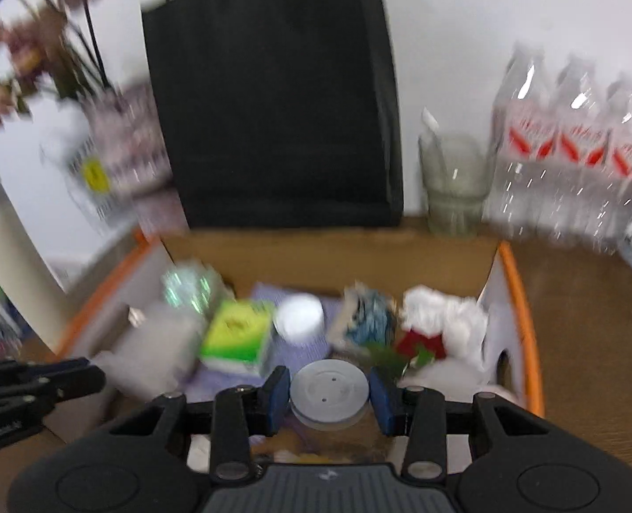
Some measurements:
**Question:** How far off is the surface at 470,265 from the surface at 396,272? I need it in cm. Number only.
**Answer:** 6.2

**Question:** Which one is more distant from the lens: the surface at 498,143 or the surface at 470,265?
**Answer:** surface at 498,143

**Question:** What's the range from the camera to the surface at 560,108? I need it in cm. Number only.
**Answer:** 24.2

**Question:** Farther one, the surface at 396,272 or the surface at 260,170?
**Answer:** surface at 260,170

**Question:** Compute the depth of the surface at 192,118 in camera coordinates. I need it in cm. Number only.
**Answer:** 31.7

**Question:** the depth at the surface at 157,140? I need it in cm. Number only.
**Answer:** 37.2

